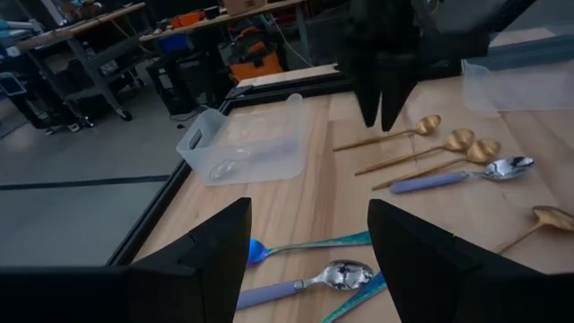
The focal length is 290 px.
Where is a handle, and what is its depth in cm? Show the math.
Position in the image: (404, 187)
Edge pixels: (390, 189), (470, 174)
Apparent size = sqrt((470 - 390)^2 + (189 - 174)^2) = 81 px
Actual size ≈ 10.1 cm
Distance from the camera = focal length * actual size / apparent size = 290 * 10.1 / 81 = 36.2 cm
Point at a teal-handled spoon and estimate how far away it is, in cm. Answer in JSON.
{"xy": [360, 239], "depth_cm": 33.7}
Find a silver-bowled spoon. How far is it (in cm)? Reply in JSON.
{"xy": [507, 169], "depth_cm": 35.0}
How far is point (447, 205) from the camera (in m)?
0.347
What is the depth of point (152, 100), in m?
3.722
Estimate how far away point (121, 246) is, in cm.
40.5
